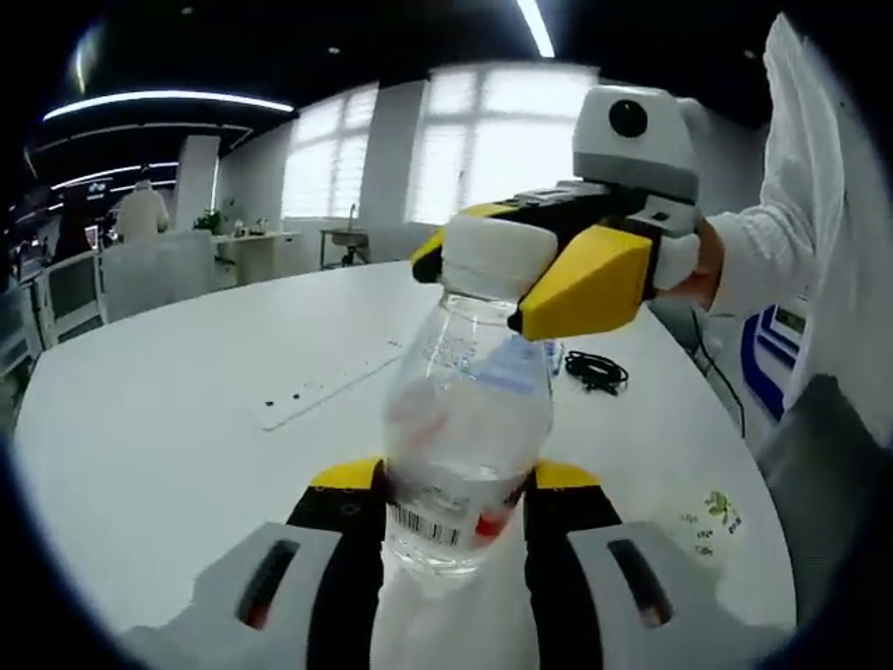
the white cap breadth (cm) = 2.9
